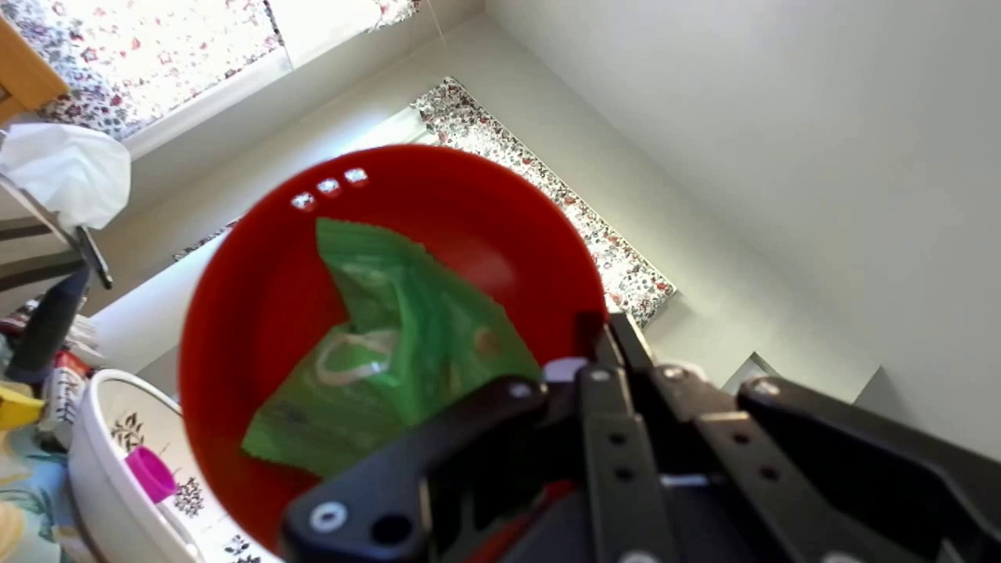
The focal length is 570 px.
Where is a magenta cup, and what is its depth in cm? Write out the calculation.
Pixel: (151, 471)
Endpoints: (134, 447), (167, 496)
Size in pixels = √((167 − 134)² + (496 − 447)²) = 59 px
Actual size ≈ 5.8 cm
Depth = focal length × actual size / size in pixels = 570 × 5.8 / 59 = 56.0 cm
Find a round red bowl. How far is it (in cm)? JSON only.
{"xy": [435, 194], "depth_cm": 19.0}
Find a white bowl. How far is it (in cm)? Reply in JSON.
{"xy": [127, 415], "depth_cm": 60.6}
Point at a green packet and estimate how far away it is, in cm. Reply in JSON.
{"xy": [317, 411], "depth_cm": 16.5}
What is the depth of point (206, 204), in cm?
222.2
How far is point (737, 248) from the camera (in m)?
2.337
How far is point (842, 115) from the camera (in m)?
1.753
